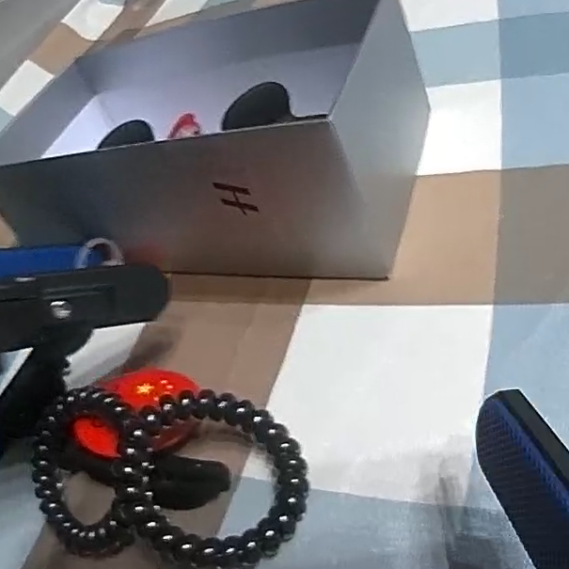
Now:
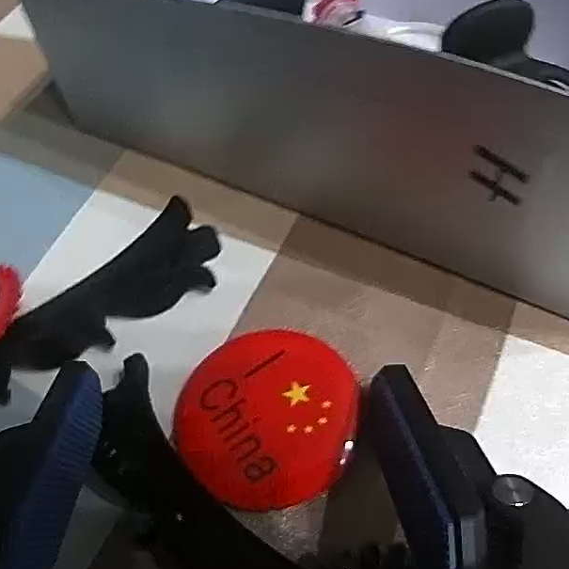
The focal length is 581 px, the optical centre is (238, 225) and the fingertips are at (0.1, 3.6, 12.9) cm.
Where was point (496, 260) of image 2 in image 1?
[286, 256]
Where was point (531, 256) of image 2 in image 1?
[298, 244]
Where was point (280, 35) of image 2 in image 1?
[122, 158]
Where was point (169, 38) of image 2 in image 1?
[67, 183]
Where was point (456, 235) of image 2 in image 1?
[254, 249]
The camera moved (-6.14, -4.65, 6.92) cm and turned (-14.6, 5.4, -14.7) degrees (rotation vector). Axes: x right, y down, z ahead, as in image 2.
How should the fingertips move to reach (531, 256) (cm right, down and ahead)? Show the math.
Match in image 1: (298, 244)
Lens distortion: too large to triangulate
Depth by eye ~ 11.8 cm
Right of the camera ~ 6.6 cm
Down from the camera ~ 0.7 cm
Offset = (right, down, depth) - fingertips = (6.6, 0.7, 11.8) - (0.1, 3.6, 12.9) = (6.5, -2.9, -1.1) cm
Between the fingers? no
